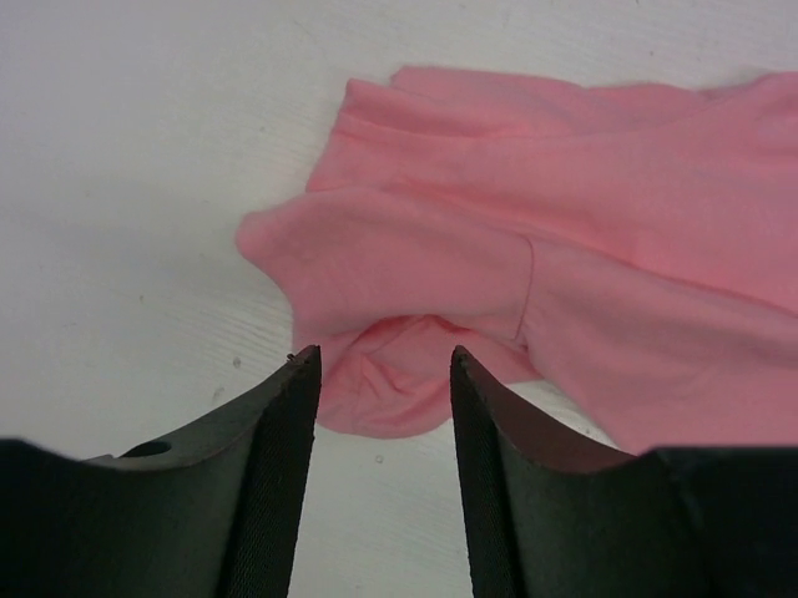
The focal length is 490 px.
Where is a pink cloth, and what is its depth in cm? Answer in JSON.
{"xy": [607, 298], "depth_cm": 21.4}
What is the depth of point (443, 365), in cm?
23.1
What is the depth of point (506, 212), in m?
0.213
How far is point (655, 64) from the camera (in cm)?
23.4
